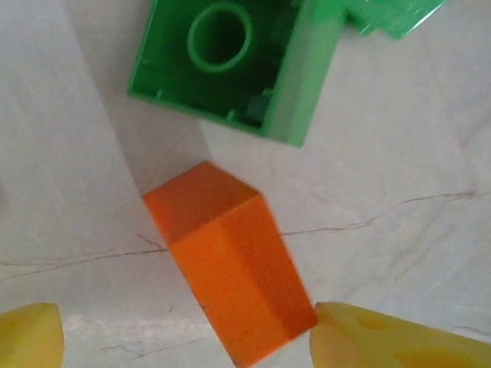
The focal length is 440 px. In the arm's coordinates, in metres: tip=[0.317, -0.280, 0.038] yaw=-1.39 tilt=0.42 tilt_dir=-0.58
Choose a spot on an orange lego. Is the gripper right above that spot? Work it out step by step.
Orange lego: pixel (228, 265)
Where the gripper would land: (164, 289)
Error right in the image ~ 0.004 m
Error up in the image ~ 0.019 m
Image right, in the arm's axes = (cos(yaw), sin(yaw)) = (cos(-1.39), sin(-1.39)) = (0.180, -0.984)
Image up, in the arm's axes = (-sin(yaw), cos(yaw)) = (0.984, 0.180)
Move = error right * image right + error up * image up = 0.004 * (0.180, -0.984) + 0.019 * (0.984, 0.180) = (0.019, -0.001) m
New position = tip + move = (0.317, -0.280) + (0.019, -0.001) = (0.336, -0.281) m
Length of the move = sqrt(0.019**2 + (-0.001)**2) = 0.019 m
Lined up (within 0.02 m)? 0.019 < 0.02, so yes
